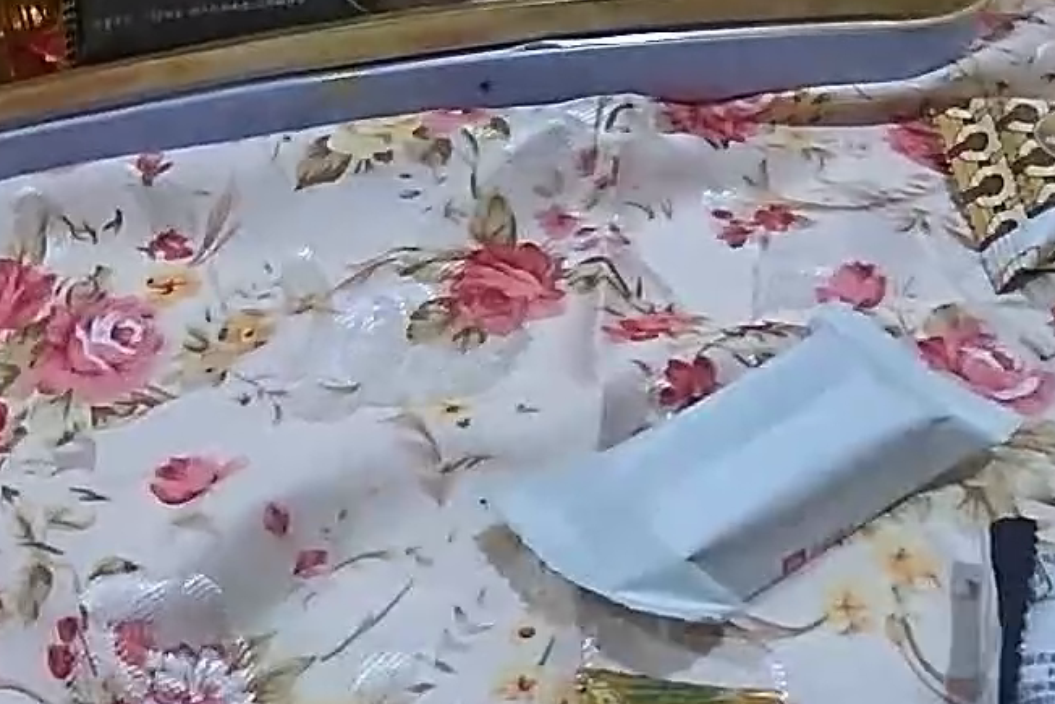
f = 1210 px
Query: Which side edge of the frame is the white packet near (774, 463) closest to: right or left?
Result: right
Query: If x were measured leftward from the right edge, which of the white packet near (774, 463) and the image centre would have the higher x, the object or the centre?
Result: the centre
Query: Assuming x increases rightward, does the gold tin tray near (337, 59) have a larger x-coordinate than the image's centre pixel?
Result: no
